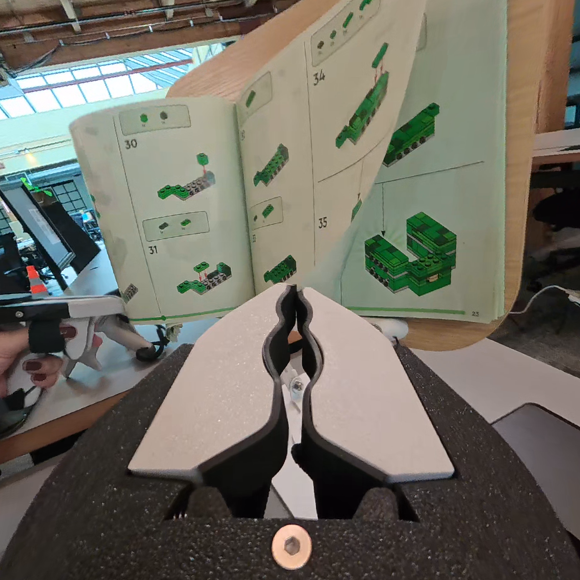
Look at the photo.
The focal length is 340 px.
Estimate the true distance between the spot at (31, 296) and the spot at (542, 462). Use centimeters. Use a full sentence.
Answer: Between the spot at (31, 296) and the spot at (542, 462), the distance is 51.4 cm.
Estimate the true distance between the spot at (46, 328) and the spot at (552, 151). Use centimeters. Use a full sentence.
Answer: Between the spot at (46, 328) and the spot at (552, 151), the distance is 177.5 cm.
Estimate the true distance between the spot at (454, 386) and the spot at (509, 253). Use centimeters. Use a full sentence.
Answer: Between the spot at (454, 386) and the spot at (509, 253), the distance is 25.1 cm.
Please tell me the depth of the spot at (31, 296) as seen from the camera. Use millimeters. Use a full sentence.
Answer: Measured from the camera, the spot at (31, 296) is 356 mm away.
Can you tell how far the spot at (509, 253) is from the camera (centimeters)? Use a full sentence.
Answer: The spot at (509, 253) lies at roughly 18.1 cm from the camera.
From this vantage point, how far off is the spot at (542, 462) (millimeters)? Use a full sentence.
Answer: Seen from the camera, the spot at (542, 462) lies at a depth of 275 mm.
